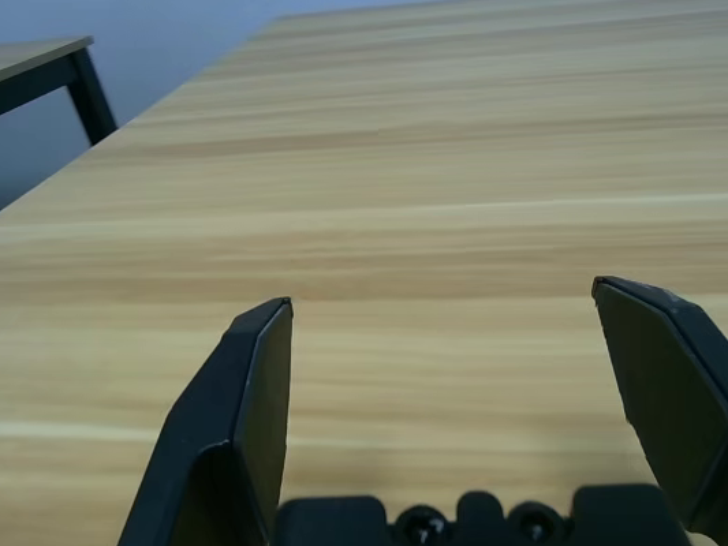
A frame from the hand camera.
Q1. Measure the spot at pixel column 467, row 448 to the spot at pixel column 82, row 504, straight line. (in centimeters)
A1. 10.9 centimeters.

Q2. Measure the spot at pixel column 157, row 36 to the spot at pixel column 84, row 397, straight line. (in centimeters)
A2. 80.9 centimeters.

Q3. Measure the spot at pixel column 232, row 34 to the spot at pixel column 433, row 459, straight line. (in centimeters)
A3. 81.0 centimeters.

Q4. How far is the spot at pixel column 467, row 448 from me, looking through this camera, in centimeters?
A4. 14.5 centimeters.

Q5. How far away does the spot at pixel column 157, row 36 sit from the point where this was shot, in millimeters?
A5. 850 millimeters.

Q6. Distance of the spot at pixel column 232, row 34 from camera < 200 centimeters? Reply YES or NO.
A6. YES.

